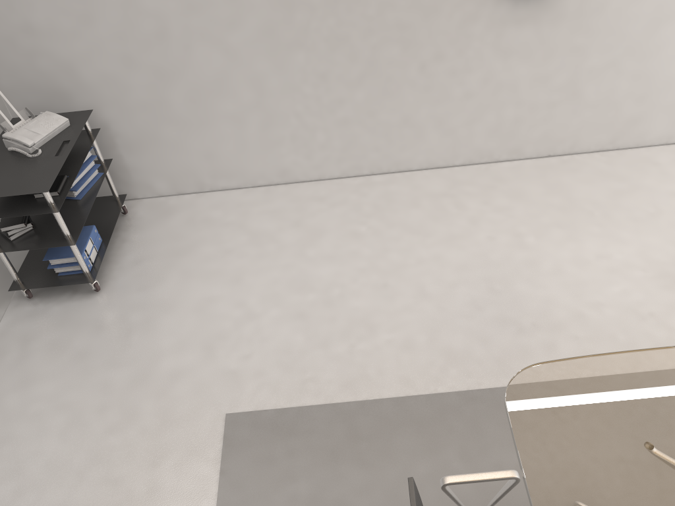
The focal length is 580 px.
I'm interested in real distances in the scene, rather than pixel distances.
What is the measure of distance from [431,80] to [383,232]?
1.14 metres

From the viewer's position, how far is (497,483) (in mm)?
2697

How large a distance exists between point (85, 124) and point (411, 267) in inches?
96.1

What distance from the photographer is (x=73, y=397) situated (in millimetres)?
3280

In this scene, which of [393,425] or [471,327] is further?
[471,327]

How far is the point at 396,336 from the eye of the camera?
134 inches

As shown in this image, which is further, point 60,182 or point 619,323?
point 60,182

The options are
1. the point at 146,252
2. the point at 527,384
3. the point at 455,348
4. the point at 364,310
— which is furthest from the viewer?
the point at 146,252

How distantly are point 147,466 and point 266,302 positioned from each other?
1196 mm

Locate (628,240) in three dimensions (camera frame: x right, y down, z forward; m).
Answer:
(1.91, -0.08, 3.84)

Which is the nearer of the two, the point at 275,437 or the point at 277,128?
the point at 275,437

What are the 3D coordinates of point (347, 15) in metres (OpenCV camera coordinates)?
(0.07, -1.56, 3.84)

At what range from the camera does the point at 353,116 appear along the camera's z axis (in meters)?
4.32

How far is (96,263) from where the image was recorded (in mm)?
3921

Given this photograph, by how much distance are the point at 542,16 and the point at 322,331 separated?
2.56 metres

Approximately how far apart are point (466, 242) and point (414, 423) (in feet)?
4.79

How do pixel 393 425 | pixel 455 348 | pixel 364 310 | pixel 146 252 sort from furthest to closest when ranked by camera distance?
1. pixel 146 252
2. pixel 364 310
3. pixel 455 348
4. pixel 393 425

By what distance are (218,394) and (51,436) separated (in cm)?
89

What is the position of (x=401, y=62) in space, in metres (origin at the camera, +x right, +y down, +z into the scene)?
(0.44, -1.32, 4.07)

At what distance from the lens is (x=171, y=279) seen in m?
3.95

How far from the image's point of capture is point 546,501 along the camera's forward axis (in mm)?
1905

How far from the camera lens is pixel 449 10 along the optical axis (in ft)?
12.6

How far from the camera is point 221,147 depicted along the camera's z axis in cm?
444
